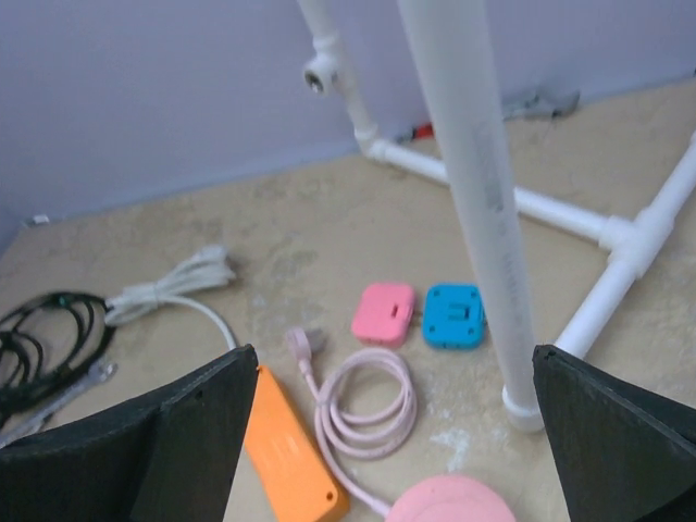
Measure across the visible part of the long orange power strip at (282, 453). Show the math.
Real size ≈ 5.3 cm
Opposite edges: (255, 470), (310, 437)
Size in pixels = √((310 - 255)² + (470 - 437)²) = 64 px
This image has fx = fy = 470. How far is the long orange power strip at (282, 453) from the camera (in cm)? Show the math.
Distance from the camera = focal length × real size / size in pixels = 470 × 5.3 / 64 = 38.9 cm
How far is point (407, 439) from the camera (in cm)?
40.3
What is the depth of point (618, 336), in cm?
40.7
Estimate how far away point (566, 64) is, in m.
0.603
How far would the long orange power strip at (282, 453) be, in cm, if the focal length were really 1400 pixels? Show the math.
Distance from the camera = focal length × real size / size in pixels = 1400 × 5.3 / 64 = 115.9 cm
